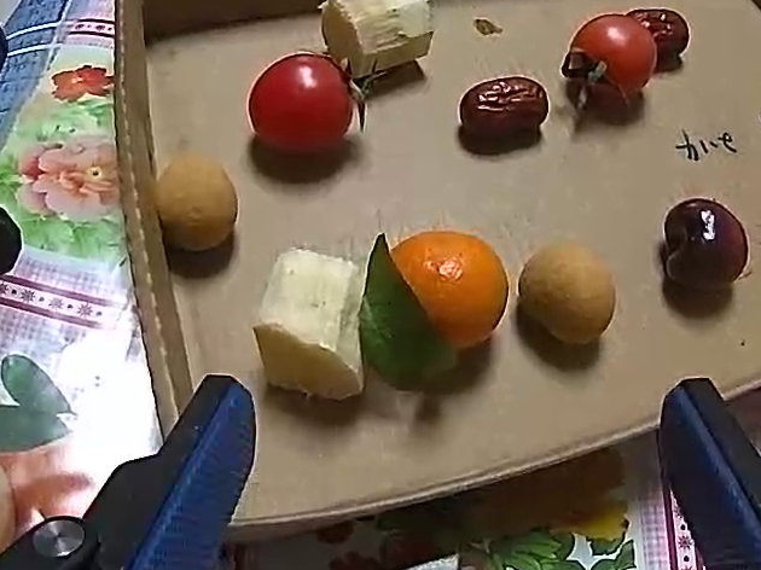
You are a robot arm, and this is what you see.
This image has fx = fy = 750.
Supposing the image were spun a quarter turn four times, would the large tomato at column 302, row 97 lie to the left or right of the red date at column 504, row 108?
left
Looking from the camera, should the label 'the large tomato at column 302, row 97 is on the right of the red date at column 504, row 108' be rejected?
yes
